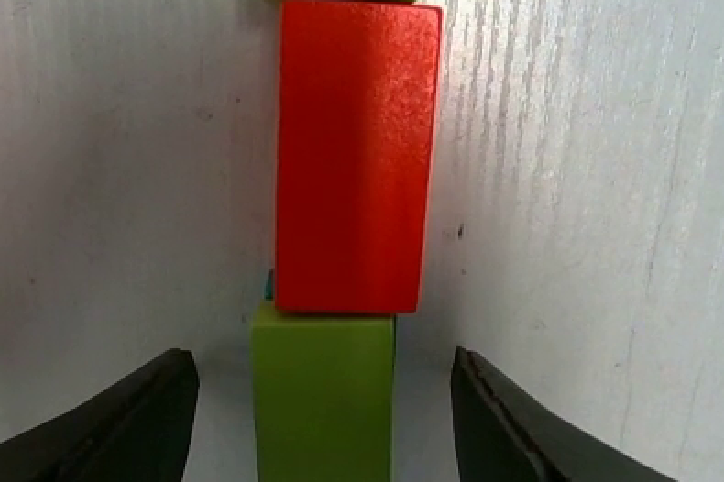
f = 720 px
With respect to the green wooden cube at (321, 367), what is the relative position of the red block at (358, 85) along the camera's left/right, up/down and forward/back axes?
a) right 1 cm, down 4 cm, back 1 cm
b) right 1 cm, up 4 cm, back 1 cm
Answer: b
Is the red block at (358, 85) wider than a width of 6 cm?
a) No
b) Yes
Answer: a
